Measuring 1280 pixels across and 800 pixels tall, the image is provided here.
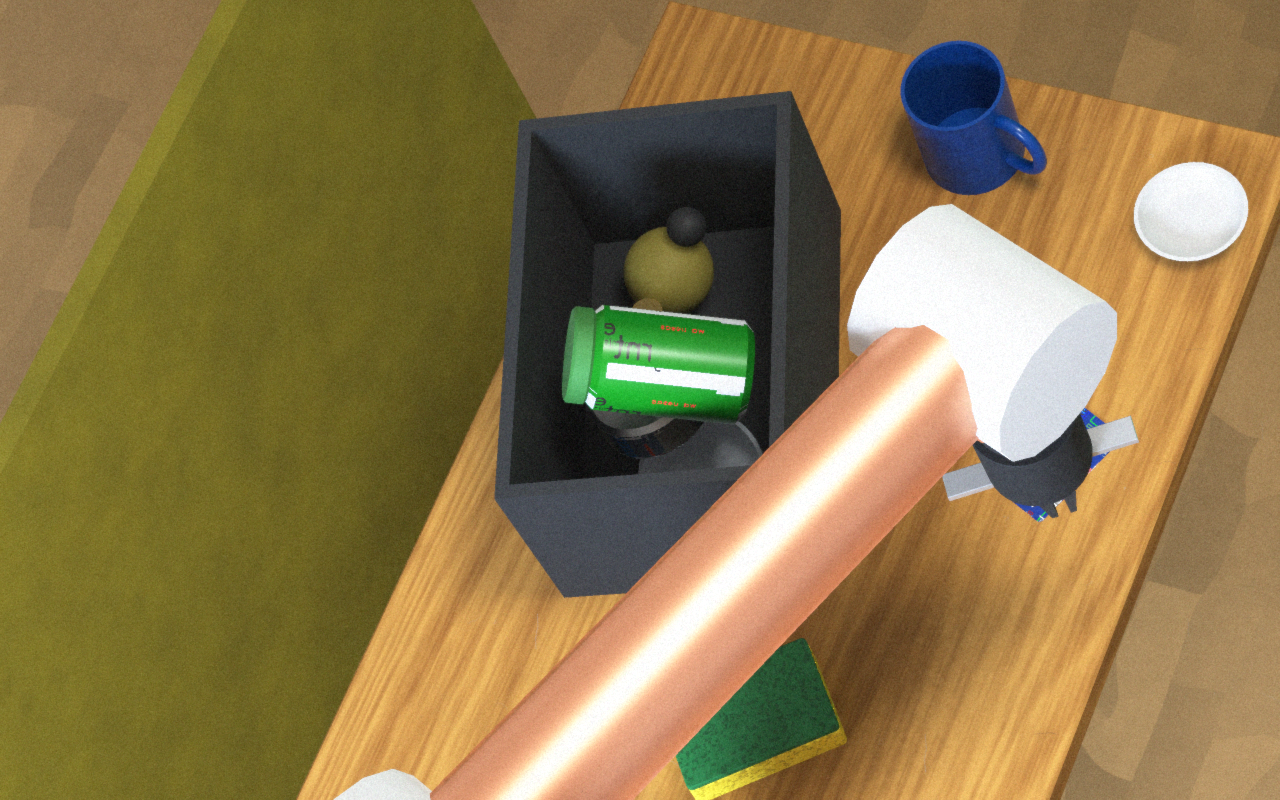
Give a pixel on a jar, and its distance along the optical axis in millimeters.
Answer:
(659,363), 2224 millimeters

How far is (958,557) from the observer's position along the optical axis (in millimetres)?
2296

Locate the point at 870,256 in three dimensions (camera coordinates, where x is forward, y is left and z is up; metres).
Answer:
(2.424, -0.170, 0.106)

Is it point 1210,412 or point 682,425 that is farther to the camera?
point 1210,412

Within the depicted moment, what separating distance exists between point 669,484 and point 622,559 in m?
0.13

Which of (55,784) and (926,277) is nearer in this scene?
(926,277)

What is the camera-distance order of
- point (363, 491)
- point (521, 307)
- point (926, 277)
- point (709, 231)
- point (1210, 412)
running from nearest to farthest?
point (926, 277) < point (521, 307) < point (709, 231) < point (363, 491) < point (1210, 412)

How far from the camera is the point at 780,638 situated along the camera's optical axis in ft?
5.95

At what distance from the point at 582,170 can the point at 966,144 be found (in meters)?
0.28

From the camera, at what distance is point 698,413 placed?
224.5cm

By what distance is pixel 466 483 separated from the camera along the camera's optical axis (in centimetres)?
242.7

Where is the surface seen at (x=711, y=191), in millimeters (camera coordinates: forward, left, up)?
(2412, -53, 153)

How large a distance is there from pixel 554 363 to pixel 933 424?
56.6cm

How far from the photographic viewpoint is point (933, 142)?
2.37m

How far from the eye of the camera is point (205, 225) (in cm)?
245.9

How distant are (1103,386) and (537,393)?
402 mm

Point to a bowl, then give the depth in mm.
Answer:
[1191,211], 2366 mm

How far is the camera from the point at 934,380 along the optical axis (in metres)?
1.84

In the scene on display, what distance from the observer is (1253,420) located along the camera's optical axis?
3248 mm
